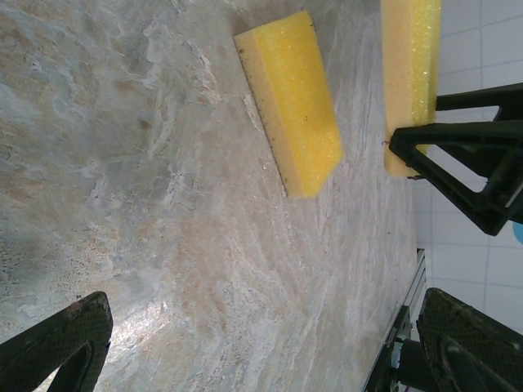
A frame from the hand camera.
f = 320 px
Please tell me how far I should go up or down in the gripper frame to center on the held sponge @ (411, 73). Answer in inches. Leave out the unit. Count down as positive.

-2

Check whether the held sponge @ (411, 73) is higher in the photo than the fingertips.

Yes

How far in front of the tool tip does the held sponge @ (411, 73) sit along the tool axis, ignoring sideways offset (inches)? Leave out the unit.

4

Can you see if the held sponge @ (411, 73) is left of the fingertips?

No

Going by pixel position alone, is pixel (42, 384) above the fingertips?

No

